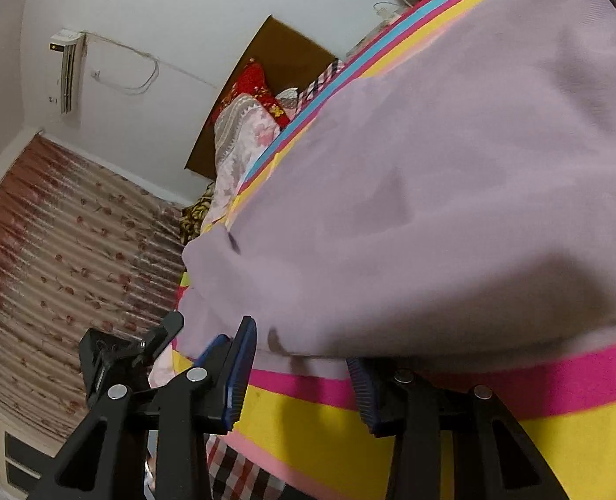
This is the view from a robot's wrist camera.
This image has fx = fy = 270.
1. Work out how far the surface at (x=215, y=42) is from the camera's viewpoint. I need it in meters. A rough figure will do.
1.22 meters
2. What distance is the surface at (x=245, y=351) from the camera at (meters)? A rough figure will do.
0.09 meters
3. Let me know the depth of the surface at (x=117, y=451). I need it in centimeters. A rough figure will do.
4 centimeters
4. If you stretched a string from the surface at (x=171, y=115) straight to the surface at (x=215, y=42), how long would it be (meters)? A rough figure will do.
0.73 meters
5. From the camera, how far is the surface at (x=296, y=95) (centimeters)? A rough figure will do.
143 centimeters
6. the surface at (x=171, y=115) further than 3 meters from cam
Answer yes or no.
no
